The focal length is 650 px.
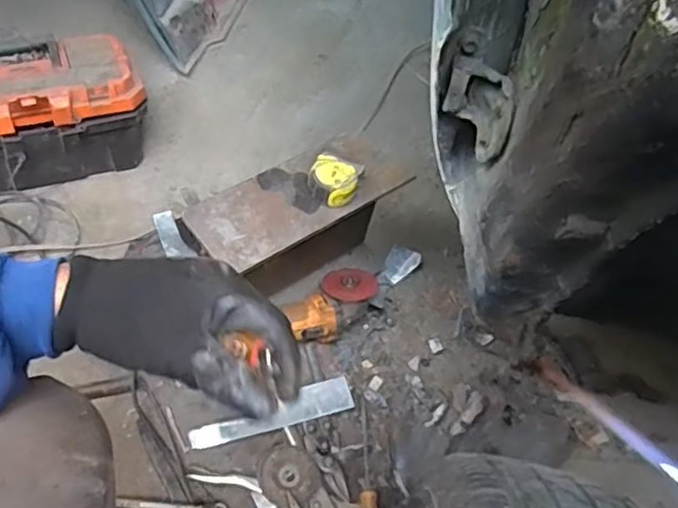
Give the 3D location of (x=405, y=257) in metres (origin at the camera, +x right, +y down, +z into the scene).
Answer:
(0.112, 0.005, 1.178)

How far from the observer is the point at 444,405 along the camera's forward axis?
1029 millimetres

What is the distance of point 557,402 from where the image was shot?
1.083 metres

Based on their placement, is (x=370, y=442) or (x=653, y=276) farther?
(x=370, y=442)

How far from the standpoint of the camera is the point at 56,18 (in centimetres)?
162.9

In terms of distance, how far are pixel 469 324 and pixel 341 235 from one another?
0.261m

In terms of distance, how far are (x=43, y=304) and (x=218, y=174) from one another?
96.6cm

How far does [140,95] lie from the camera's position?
1.120 metres

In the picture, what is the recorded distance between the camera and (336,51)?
5.339ft

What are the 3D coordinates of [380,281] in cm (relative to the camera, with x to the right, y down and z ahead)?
(6.9, 4.7, 117.2)

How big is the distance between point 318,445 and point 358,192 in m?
0.366

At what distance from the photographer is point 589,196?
1.344 ft

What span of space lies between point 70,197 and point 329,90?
673 mm

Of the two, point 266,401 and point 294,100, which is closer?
point 266,401

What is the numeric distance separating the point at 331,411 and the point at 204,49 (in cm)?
97.9

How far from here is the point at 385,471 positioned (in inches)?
37.51

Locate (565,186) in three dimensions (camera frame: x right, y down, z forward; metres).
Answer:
(0.134, -0.042, 0.414)

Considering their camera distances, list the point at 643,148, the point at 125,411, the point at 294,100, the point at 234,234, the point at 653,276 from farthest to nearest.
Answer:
the point at 294,100
the point at 125,411
the point at 234,234
the point at 653,276
the point at 643,148

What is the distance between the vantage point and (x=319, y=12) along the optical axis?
1748 millimetres

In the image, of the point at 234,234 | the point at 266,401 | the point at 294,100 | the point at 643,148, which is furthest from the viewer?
the point at 294,100

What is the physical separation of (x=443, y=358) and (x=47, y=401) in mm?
771

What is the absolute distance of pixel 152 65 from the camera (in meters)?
1.468

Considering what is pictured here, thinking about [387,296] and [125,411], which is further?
[387,296]
